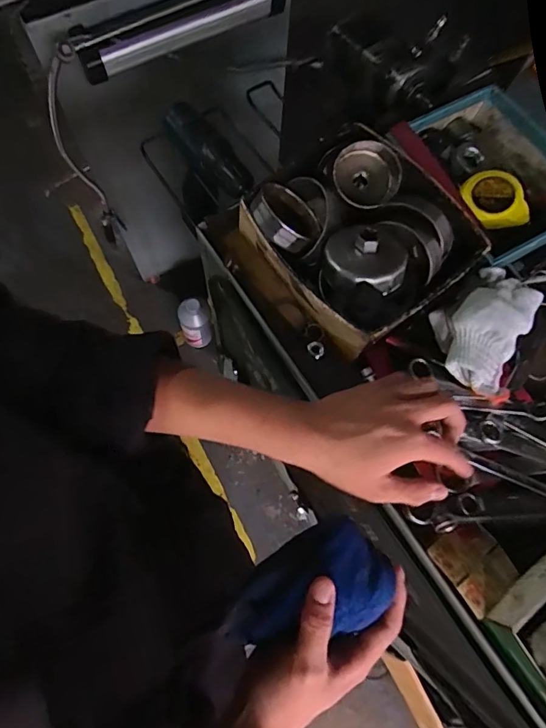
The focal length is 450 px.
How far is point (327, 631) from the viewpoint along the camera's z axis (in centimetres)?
34.3

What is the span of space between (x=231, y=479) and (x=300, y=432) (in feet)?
3.447

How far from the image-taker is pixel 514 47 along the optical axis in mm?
1594

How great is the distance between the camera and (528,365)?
50.3cm

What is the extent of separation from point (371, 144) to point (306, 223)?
104 mm

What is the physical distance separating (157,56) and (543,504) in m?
0.781

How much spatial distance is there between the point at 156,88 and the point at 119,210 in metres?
0.347

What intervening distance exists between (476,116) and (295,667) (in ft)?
2.056

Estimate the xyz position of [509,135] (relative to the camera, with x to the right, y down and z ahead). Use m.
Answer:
(0.291, -0.286, 0.577)

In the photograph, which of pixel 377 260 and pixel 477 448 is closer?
pixel 377 260

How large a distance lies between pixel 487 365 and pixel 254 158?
1.399 feet

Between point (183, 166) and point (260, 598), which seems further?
point (183, 166)

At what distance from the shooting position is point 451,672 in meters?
0.522

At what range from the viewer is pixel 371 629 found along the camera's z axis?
0.378m

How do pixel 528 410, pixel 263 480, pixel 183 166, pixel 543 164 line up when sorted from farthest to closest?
pixel 263 480, pixel 183 166, pixel 543 164, pixel 528 410

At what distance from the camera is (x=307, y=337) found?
0.499 meters

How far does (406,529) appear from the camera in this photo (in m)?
0.457

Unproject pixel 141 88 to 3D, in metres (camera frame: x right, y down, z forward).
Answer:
(-0.223, -0.467, 0.715)

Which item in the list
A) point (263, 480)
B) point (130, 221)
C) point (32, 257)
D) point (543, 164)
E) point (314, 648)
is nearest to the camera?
point (314, 648)

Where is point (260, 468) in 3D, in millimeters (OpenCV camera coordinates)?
(-44, 304, 1388)

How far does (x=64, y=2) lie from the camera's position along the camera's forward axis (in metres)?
0.636

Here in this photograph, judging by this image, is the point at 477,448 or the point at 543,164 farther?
the point at 543,164

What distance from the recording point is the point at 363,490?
0.384m
